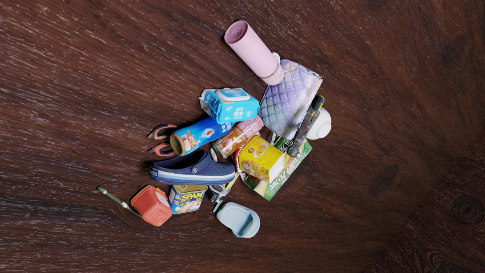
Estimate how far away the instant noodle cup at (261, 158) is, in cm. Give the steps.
Edges: (239, 147), (278, 175)
True size across the view ≈ 13.9 cm
Size in the image = √((278 - 239)² + (175 - 147)²) = 48 px
Focal length ≈ 350 px
Depth = focal length × true size / size in the image = 350 × 13.9 / 48 = 101.4 cm
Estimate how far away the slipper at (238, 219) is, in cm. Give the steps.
Edges: (223, 204), (256, 233)
True size across the view ≈ 15.4 cm
Size in the image = √((256 - 223)² + (233 - 204)²) = 44 px
Depth = focal length × true size / size in the image = 350 × 15.4 / 44 = 122.5 cm
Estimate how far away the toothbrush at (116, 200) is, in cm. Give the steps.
Edges: (96, 186), (141, 216)
True size across the view ≈ 14.1 cm
Size in the image = √((141 - 96)² + (216 - 186)²) = 54 px
Depth = focal length × true size / size in the image = 350 × 14.1 / 54 = 91.4 cm
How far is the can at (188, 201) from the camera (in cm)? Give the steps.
Edges: (168, 197), (203, 197)
True size across the view ≈ 10.2 cm
Size in the image = 203 - 168 = 35 px
Depth = focal length × true size / size in the image = 350 × 10.2 / 35 = 102.0 cm
